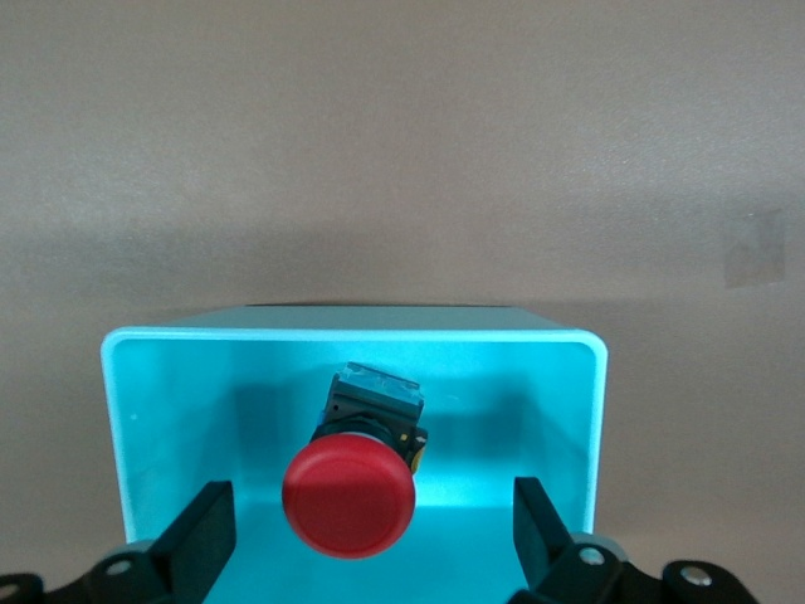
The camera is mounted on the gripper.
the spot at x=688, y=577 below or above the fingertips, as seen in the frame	Below
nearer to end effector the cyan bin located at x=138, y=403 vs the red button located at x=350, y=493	The red button
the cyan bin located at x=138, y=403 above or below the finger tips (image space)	Above
